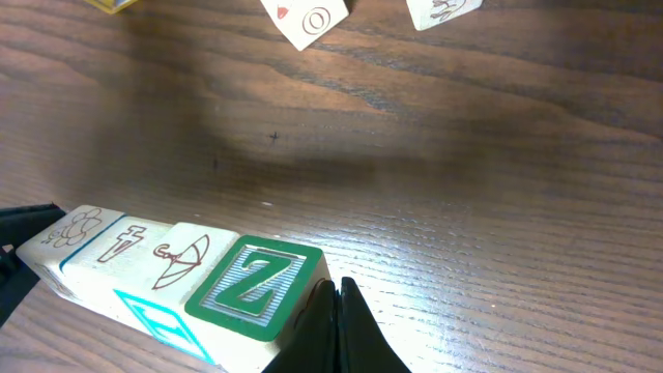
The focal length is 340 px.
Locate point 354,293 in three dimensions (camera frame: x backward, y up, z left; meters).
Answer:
(-0.082, -0.026, -0.006)

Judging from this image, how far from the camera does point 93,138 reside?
0.211 metres

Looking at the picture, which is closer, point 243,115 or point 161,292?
point 161,292

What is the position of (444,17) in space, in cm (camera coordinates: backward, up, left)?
(-14.6, 7.4, -5.1)

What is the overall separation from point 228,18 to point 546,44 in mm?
156

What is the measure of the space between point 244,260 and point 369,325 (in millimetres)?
46

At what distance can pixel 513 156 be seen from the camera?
143 mm

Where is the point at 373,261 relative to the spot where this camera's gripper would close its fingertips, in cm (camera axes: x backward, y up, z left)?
(-6.6, -0.2, -2.2)

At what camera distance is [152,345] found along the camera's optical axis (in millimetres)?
198

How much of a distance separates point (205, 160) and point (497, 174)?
0.148 m

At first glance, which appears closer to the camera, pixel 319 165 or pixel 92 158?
pixel 319 165

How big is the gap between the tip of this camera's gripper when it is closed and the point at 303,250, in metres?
0.018

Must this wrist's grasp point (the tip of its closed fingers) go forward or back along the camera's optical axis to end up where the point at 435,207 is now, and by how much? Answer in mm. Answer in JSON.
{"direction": "forward", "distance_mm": 57}

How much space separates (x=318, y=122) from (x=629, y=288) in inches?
5.82

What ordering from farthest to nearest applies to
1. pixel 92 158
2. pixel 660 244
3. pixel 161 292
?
pixel 92 158 → pixel 660 244 → pixel 161 292

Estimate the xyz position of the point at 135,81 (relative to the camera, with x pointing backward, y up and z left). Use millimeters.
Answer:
(-202, 63, 117)

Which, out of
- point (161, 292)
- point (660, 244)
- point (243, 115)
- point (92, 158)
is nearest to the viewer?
point (161, 292)

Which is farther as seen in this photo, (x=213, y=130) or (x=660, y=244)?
(x=213, y=130)

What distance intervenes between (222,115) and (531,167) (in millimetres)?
154

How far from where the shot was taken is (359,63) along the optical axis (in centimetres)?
16.2

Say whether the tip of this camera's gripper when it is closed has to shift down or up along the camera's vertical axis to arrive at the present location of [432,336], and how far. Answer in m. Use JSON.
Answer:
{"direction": "down", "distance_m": 0.034}

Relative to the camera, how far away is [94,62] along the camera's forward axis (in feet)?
0.693

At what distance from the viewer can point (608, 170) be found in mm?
133

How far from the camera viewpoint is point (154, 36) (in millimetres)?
198

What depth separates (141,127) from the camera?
0.657ft

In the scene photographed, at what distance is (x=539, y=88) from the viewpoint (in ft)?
0.460

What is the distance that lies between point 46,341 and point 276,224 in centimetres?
19.0
